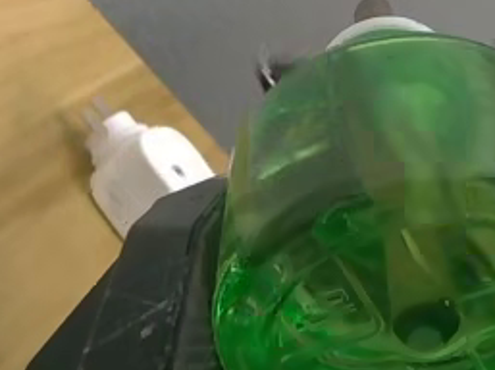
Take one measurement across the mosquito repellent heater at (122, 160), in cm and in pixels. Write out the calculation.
True size: about 5.4 cm
Opposite edges: (88, 183), (172, 128)
Size in the image = sqrt((172 - 88)^2 + (183 - 128)^2) = 100 px
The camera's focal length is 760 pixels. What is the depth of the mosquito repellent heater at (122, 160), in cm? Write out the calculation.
Distance from the camera = focal length * true size / size in the image = 760 * 5.4 / 100 = 41.0 cm
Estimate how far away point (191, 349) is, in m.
0.069
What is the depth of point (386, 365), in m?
0.081
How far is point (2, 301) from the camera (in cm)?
30.4
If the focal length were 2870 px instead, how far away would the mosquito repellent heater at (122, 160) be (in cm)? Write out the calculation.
Distance from the camera = focal length * true size / size in the image = 2870 * 5.4 / 100 = 155.0 cm
